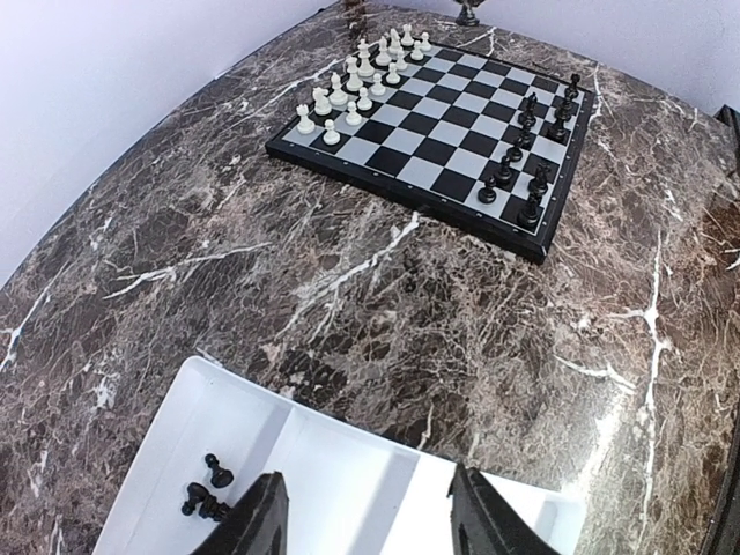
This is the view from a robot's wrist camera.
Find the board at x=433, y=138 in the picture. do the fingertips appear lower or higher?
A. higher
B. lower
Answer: B.
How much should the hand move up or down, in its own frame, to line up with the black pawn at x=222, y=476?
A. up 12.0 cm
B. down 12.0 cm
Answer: B.
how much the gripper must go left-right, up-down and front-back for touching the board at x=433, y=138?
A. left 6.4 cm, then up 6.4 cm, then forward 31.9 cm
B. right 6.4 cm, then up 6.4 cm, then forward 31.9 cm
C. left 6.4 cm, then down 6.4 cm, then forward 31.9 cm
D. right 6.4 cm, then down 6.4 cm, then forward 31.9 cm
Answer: B.
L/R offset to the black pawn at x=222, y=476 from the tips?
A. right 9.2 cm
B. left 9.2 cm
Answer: B.
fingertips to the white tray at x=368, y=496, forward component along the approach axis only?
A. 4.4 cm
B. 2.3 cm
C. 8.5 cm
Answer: C.
